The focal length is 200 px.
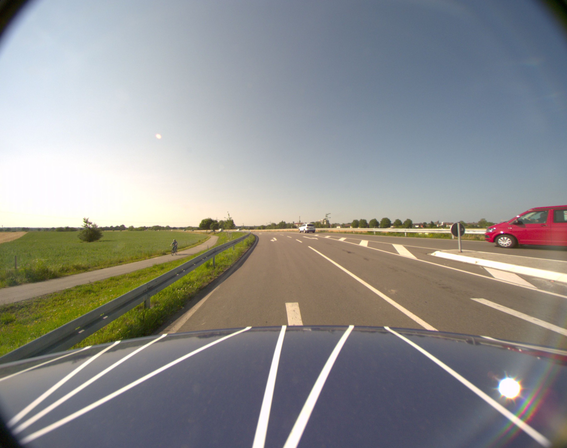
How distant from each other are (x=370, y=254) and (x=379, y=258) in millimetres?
1117

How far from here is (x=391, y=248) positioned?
38.7 feet

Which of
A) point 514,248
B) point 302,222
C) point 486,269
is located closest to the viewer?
point 486,269

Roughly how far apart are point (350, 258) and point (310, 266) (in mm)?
2500

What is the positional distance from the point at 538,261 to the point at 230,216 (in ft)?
133

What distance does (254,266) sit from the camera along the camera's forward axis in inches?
329

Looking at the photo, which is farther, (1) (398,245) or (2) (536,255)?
(1) (398,245)

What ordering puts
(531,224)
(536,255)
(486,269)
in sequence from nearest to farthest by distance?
(486,269)
(536,255)
(531,224)

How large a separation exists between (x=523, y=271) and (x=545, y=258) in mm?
3938

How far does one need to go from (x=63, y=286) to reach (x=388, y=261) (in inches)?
565

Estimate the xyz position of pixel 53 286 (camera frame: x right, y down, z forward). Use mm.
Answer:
(-10472, 2699, 9000)

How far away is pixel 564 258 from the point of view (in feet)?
25.1

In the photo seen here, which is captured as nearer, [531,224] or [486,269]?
[486,269]

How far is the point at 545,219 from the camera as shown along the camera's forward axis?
8.70 meters

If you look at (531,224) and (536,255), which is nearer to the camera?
(536,255)

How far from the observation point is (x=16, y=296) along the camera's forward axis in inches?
288

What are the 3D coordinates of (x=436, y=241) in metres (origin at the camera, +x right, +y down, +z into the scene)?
(11.11, 1.15, 14.58)

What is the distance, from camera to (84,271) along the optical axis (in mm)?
12795

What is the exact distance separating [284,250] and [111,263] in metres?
13.5

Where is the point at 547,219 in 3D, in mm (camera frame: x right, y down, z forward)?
(11596, -275, 8788)

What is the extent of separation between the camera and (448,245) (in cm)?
1247

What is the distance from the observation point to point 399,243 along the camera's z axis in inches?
570

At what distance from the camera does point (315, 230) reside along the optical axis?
3222cm
